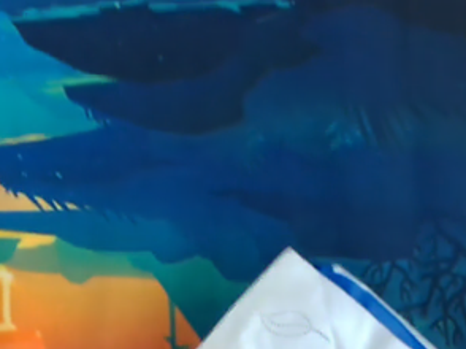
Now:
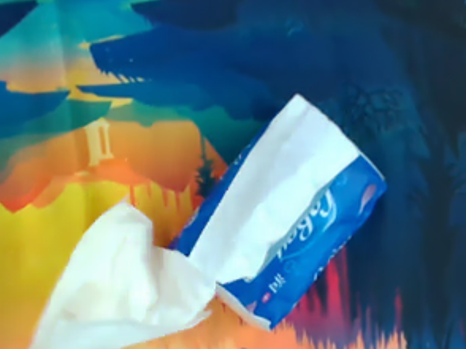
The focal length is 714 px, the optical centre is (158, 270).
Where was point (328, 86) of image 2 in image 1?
[401, 238]
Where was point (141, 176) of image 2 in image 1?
out of view
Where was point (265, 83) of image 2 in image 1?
[287, 225]
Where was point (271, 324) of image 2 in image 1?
out of view
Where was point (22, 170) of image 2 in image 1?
out of view
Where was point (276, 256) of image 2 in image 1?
out of view
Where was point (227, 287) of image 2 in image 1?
out of view
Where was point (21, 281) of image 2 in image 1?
out of view
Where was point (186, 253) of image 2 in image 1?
out of view
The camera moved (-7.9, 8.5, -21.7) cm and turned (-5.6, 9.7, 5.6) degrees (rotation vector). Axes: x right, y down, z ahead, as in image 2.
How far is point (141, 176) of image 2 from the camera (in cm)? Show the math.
Same point in image 1: out of view, so can't triangulate
Depth by eye ≈ 51.9 cm
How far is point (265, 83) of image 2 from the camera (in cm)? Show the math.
Same point in image 1: (287, 225)
Lens distortion: small
Corrected for the turn = (287, 225) rotated by (5.6, -9.7, -5.6) degrees = (157, 149)
Parallax in x = 157 - 265 = -108 px
Pixels from centre = 157 - 158 = -1 px
Depth = (focal length · move right - pixels from centre · move ahead) / parallax = (714 · (-7.9) - (-1) · (-21.7)) / (-108) = (-5640.6 - 21.7) / (-108) = -5662.3 / (-108) = 52.4 cm
